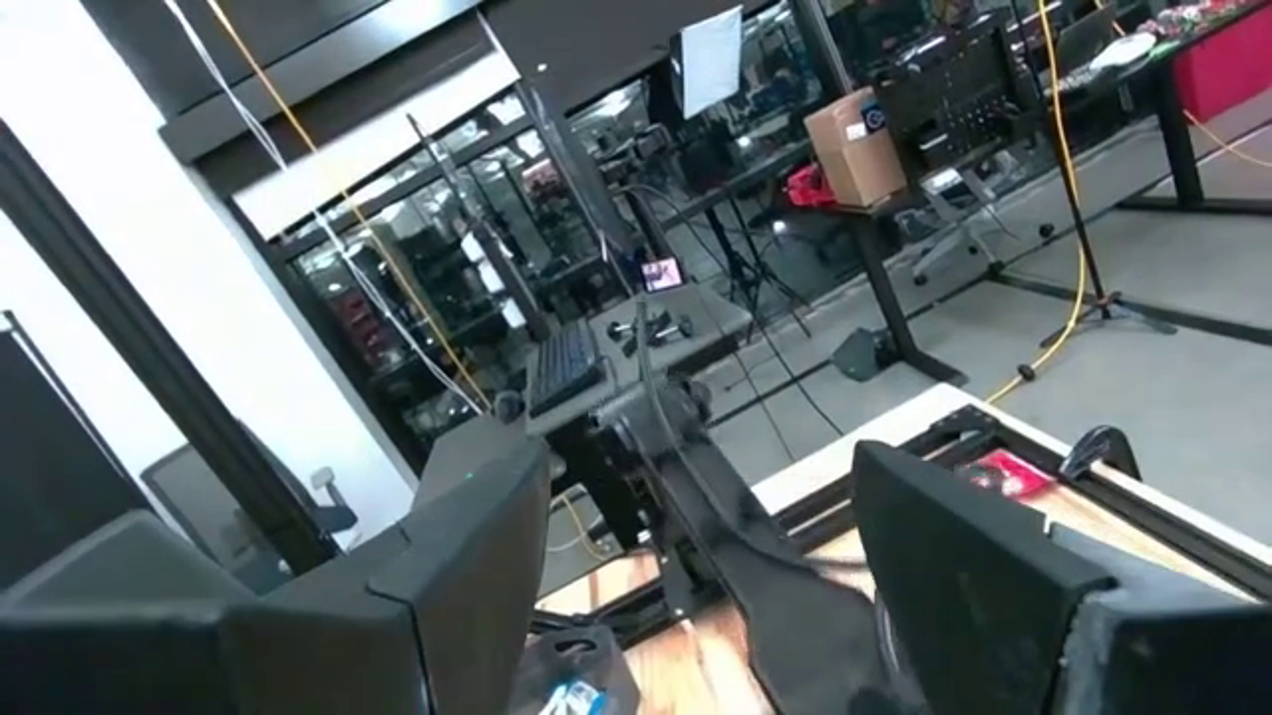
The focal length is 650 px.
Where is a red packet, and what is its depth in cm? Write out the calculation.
Pixel: (1014, 479)
Endpoints: (978, 460), (1040, 492)
Span in pixels = √((1040 - 978)² + (492 - 460)²) = 70 px
Physical span ≈ 7.6 cm
Distance from the camera = focal length × physical span / span in pixels = 650 × 7.6 / 70 = 70.6 cm
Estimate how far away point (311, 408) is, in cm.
327.6
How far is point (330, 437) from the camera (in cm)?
330.8
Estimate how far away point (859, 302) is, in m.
3.612
